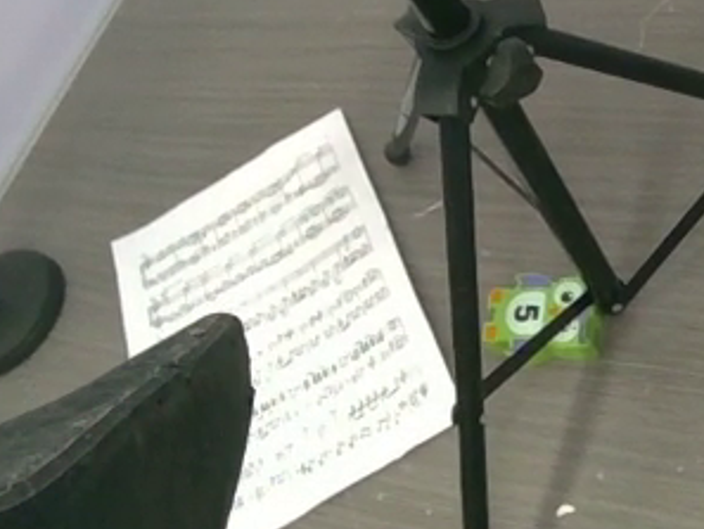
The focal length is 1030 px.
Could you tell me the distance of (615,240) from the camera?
2.067ft

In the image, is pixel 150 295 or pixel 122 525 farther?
pixel 150 295

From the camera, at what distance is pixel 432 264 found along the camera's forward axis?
691mm

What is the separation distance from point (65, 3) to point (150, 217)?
33.4 centimetres

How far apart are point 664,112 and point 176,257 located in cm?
38.1

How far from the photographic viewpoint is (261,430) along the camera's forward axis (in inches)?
27.11

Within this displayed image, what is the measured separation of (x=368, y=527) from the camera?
2.025 ft

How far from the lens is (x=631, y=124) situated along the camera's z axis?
2.190ft

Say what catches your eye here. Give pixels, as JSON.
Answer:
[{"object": "tripod", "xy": [489, 115]}]

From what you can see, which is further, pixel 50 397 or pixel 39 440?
pixel 50 397

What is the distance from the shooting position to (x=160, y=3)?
3.260 ft

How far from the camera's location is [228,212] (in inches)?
31.75

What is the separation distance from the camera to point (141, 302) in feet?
2.628

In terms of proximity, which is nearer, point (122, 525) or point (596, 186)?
point (122, 525)

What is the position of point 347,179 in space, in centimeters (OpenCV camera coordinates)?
(0.0, -6.3, 76.5)

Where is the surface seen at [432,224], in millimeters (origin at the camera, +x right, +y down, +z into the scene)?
(58, -28, 708)

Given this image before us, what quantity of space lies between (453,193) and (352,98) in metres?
0.390

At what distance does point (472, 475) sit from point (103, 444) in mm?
397
